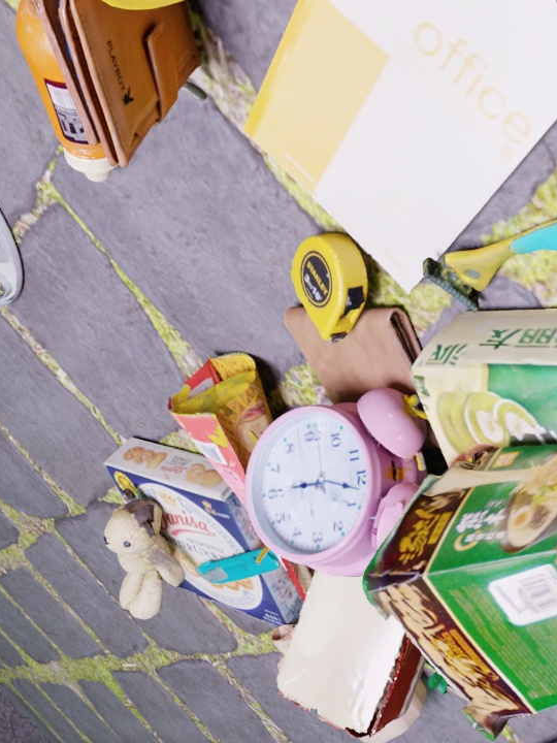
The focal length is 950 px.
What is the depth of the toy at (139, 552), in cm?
93.3
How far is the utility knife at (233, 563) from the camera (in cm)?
87.3
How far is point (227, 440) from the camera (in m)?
0.727
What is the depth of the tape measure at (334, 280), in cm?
59.1
